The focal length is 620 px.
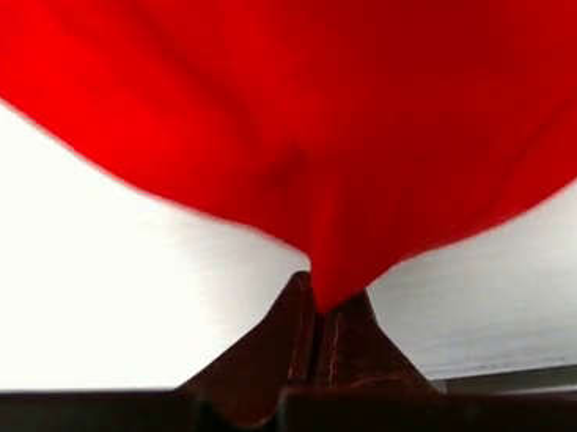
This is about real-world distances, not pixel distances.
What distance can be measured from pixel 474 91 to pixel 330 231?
0.045 meters

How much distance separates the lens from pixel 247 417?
0.067m

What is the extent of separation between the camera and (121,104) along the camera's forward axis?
0.143 metres

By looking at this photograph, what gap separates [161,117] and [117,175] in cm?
2.0

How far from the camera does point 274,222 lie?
0.500ft

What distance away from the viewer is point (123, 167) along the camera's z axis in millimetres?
151

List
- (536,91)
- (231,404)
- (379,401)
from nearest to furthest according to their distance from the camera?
1. (379,401)
2. (231,404)
3. (536,91)

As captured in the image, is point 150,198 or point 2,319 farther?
point 2,319

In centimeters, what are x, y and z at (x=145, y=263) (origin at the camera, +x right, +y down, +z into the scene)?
(-3.7, 1.2, 16.7)

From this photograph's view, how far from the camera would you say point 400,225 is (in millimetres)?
145

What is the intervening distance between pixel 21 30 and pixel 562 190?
0.126 meters

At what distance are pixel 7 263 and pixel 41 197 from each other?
0.026 m

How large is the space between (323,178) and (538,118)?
5.0 centimetres

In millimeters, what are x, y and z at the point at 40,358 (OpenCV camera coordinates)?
(-74, 43, 192)

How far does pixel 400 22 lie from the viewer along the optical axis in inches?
4.92

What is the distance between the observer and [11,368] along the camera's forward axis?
19.6 cm

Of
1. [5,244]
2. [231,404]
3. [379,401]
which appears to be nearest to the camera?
[379,401]

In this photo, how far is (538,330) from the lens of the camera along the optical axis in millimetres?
162

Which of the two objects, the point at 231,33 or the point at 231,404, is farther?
the point at 231,33

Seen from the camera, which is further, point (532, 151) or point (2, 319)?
point (2, 319)

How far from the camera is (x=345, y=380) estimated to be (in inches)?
3.24

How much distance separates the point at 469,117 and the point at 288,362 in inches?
2.81

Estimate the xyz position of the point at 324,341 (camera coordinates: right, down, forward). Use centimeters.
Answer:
(0.6, 2.0, 9.9)
